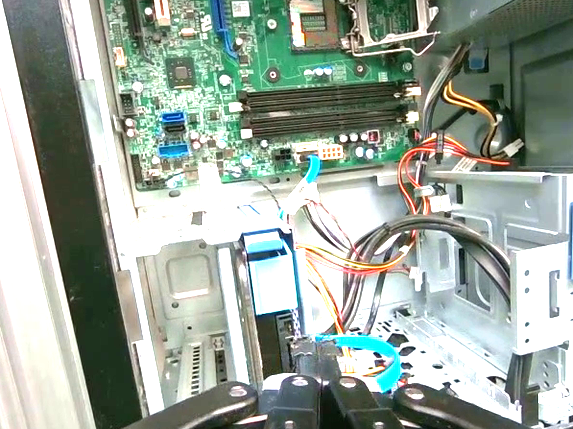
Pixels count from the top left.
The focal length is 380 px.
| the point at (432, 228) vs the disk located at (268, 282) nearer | disk located at (268, 282) |
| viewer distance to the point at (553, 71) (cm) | 32.4 |
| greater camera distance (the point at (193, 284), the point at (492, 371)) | point at (193, 284) |
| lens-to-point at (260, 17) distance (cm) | 30.2 |
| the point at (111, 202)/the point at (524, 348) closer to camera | point at (111, 202) |
